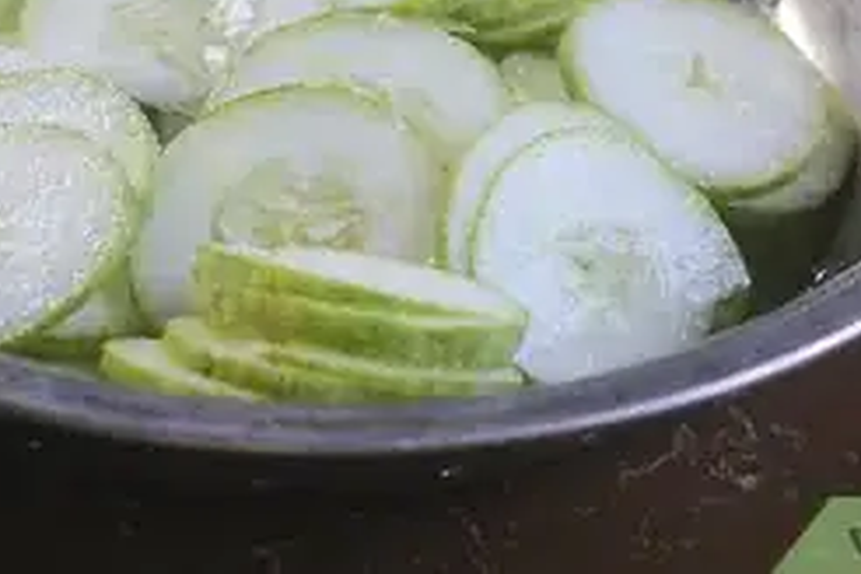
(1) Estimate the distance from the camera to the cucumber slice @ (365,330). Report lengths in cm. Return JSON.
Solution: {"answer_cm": 45.3}
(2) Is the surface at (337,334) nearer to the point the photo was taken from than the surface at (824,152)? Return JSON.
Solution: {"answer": true}
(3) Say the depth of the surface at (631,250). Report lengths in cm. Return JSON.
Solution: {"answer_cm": 50.8}
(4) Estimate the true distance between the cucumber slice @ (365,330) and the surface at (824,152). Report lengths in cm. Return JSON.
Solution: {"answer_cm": 13.1}
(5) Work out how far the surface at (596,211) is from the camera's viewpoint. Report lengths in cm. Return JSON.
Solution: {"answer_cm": 50.7}
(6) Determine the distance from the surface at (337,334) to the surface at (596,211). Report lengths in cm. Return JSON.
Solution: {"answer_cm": 6.9}
